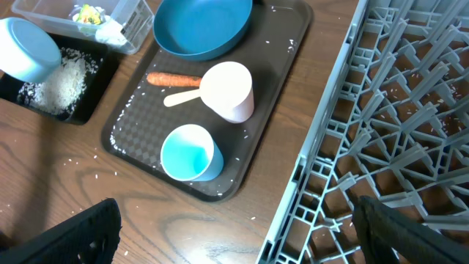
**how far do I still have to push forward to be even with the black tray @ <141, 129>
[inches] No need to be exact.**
Around 13 inches forward.

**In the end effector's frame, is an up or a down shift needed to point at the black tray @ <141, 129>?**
It's down in the gripper's frame.

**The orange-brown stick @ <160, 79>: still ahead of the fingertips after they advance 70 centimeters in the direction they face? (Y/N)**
N

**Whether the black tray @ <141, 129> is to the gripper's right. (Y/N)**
N

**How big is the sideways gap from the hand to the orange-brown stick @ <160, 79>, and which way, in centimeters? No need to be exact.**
That's 14 centimeters to the left.

